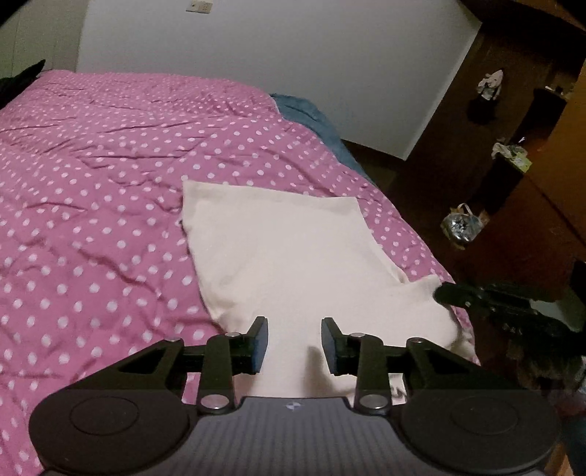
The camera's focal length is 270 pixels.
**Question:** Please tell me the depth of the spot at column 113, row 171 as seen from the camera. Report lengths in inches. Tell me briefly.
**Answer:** Roughly 11.5 inches.

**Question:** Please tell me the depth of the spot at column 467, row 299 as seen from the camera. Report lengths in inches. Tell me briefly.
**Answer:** Roughly 8.4 inches.

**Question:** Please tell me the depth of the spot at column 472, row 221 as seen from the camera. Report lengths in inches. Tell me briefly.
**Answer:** Roughly 69.9 inches.

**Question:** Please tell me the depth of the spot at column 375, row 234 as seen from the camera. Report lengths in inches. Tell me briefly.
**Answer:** Roughly 17.6 inches.

